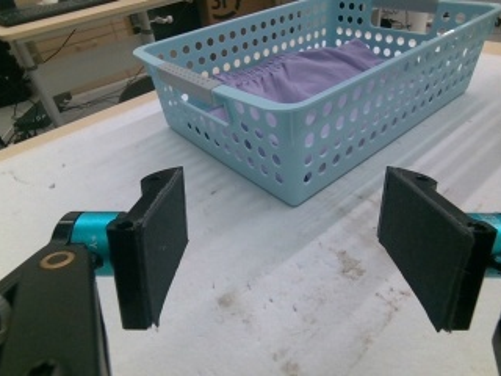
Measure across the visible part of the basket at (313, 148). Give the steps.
Real span ≈ 30.1 cm
Edges: (184, 136), (481, 48)
Span in pixels = √((481 - 184)² + (136 - 48)²) = 310 px
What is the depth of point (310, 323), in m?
0.179
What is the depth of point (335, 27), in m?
0.455
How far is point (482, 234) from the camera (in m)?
0.071
